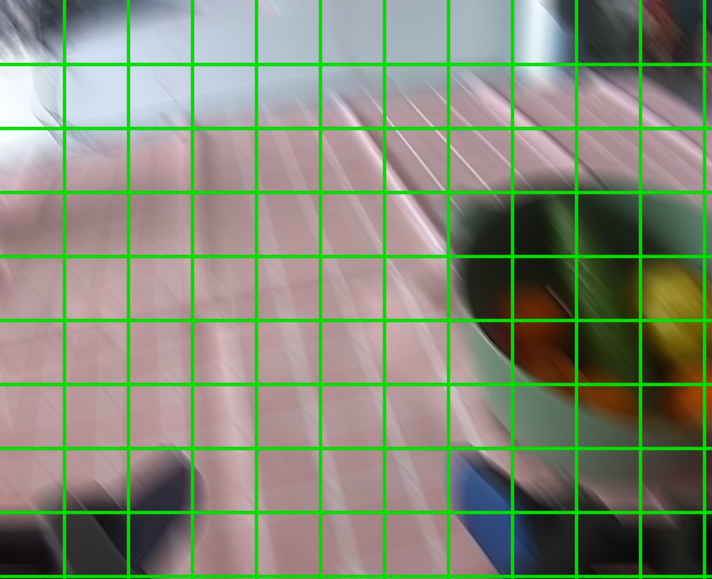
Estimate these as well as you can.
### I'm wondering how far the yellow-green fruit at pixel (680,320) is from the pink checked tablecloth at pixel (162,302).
Roughly 32.4 cm

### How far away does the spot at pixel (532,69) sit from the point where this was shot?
Roughly 165.1 cm

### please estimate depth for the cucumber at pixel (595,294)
Roughly 30.2 cm

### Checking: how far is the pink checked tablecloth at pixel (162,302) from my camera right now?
Roughly 39.4 cm

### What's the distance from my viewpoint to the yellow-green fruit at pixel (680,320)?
Roughly 29.0 cm

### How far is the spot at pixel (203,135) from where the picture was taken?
Roughly 61.0 cm

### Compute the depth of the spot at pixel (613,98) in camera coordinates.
Roughly 66.9 cm

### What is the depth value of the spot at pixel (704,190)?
Roughly 49.9 cm

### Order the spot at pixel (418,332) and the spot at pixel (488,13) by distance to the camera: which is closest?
The spot at pixel (418,332)

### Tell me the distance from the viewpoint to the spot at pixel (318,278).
Roughly 40.9 cm

